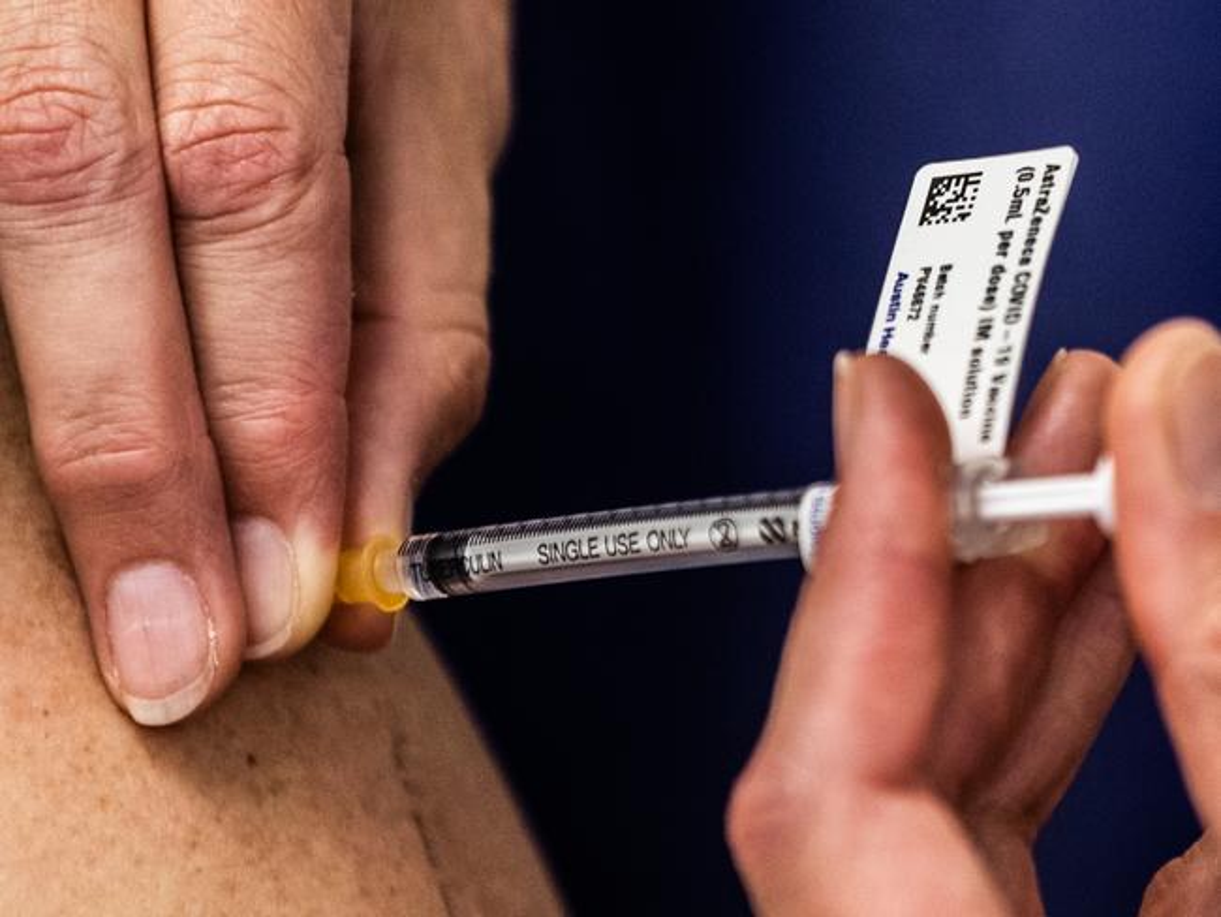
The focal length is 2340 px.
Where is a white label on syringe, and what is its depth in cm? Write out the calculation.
Location: (973, 282)
Edges: (955, 459), (996, 158)
Apparent size = √((996 − 955)² + (459 − 158)²) = 304 px
Physical size ≈ 3.4 cm
Depth = focal length × physical size ÷ apparent size = 2340 × 3.4 ÷ 304 = 26.2 cm
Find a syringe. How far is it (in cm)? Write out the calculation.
Location: (692, 538)
Edges: (342, 572), (1109, 493)
Apparent size = √((1109 − 342)² + (572 − 493)²) = 771 px
Physical size ≈ 9.5 cm
Depth = focal length × physical size ÷ apparent size = 2340 × 9.5 ÷ 771 = 28.8 cm
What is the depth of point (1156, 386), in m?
0.226
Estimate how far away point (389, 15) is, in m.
0.335
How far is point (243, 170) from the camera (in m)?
0.284
